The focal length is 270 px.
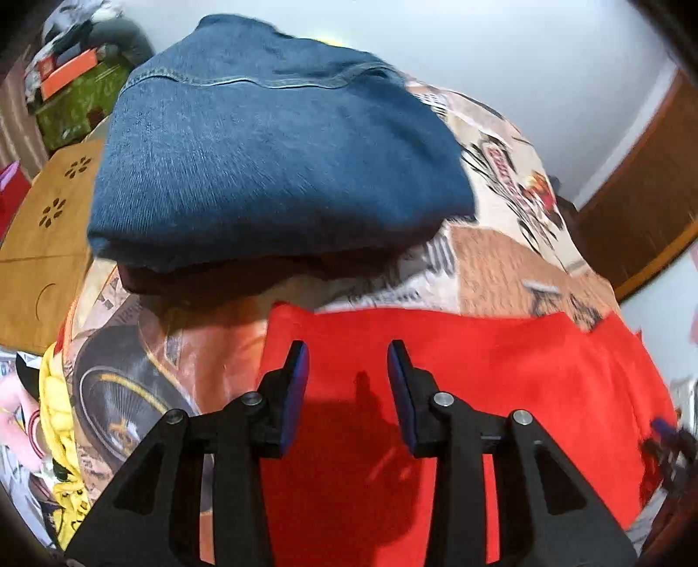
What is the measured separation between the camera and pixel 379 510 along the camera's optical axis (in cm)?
11.8

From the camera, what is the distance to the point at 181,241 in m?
0.103

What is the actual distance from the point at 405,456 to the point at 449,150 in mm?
201

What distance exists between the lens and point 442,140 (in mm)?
154

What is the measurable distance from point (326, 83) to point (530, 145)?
2.219ft

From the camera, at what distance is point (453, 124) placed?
43.0 centimetres

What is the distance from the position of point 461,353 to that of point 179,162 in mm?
220

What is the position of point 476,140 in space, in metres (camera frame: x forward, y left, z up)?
(0.451, -0.260, 0.291)

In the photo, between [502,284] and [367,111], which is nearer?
[367,111]

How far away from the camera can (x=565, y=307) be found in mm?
296

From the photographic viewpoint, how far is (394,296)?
233 millimetres

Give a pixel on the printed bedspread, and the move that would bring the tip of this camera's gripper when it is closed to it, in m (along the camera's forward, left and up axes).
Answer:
(493, 257), offset (0.135, -0.159, 0.061)

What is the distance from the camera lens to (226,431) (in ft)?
0.194

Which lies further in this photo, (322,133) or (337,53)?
(337,53)

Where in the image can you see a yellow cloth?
[56, 406]

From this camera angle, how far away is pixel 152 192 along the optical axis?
0.083 m

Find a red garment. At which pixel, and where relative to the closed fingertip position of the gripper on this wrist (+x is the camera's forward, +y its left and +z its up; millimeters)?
(502, 371), offset (58, -128, -40)

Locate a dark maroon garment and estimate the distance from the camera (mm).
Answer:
(174,279), 148 mm

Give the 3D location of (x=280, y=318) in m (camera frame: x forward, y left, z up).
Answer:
(0.190, 0.051, -0.027)

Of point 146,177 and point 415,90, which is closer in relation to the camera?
point 146,177

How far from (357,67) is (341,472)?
0.288 m
